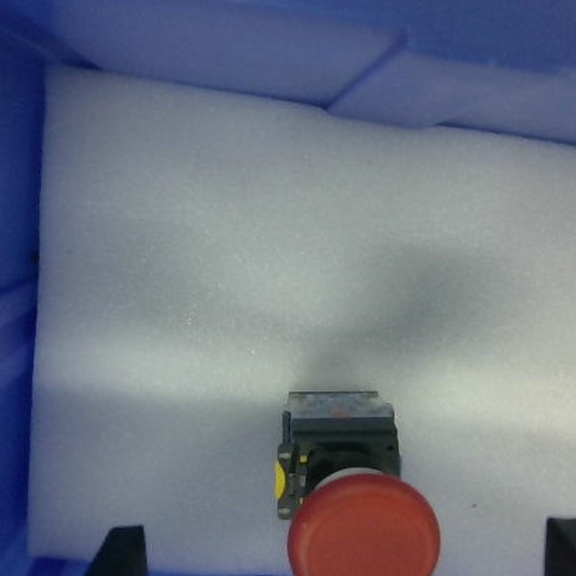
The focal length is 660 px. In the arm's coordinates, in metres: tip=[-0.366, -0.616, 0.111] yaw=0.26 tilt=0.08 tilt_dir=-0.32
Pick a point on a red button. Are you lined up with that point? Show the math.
Red button: at (359, 533)
Spot straight below the gripper: (341, 537)
Gap right in the image ≈ 0.004 m
Gap up in the image ≈ 0.001 m
Image right, in the arm's axes = (cos(yaw), sin(yaw)) = (cos(0.26), sin(0.26)) = (0.966, 0.257)
Image up, in the arm's axes = (-sin(yaw), cos(yaw)) = (-0.257, 0.966)
Move = gap right × image right + gap up × image up = 0.004 × (0.966, 0.257) + 0.001 × (-0.257, 0.966) = (0.004, 0.002) m
Target = tip + move = (-0.366, -0.616) + (0.004, 0.002) = (-0.362, -0.614) m
Length of the move = √(0.004² + 0.002²) = 0.004 m
Lined up (within 0.02 m)? 0.004 < 0.02, so yes
